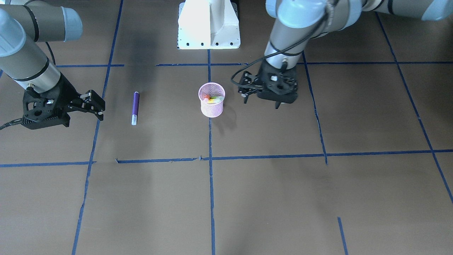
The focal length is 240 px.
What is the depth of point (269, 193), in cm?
79.3
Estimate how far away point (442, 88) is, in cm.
100.8
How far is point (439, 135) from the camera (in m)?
0.917
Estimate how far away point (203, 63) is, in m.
1.000
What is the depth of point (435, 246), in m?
0.752
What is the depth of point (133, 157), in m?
0.824
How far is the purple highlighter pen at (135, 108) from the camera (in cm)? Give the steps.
Opposite edges: (133, 125), (137, 91)
True span ≈ 13.0 cm
Apparent span = √((137 - 133)² + (125 - 91)²) = 34 px
Depth = focal length × true span / apparent span = 240 × 13.0 / 34 = 91.8 cm
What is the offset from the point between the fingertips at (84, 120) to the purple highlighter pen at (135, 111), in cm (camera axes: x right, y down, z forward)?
6.0, -4.1, 21.2
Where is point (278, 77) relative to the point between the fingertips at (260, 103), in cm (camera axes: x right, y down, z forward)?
2.1, -4.4, -14.6
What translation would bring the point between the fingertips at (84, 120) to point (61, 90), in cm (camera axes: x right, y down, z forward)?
3.3, -6.0, -14.2
